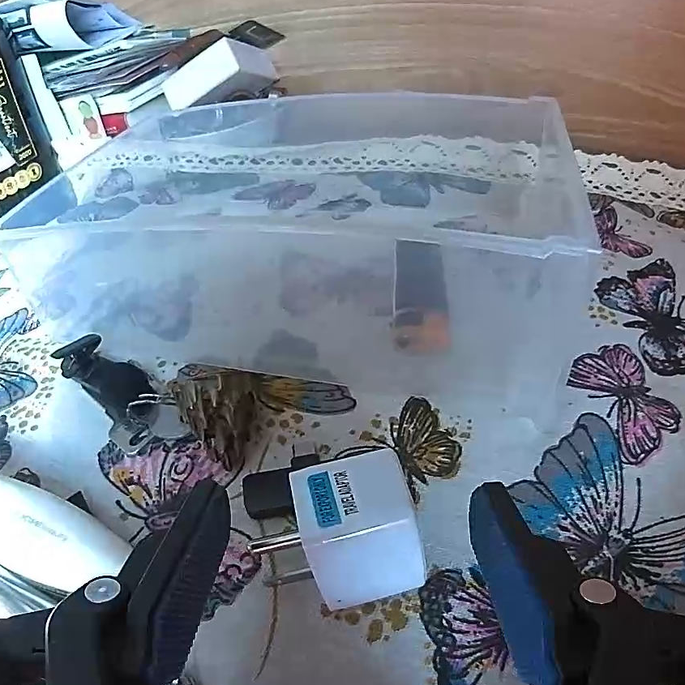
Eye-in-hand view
### Compared to 0.5 in, is the white travel adapter wider?
yes

### Checking: how far is the white travel adapter from my camera right now in inches?
4.4

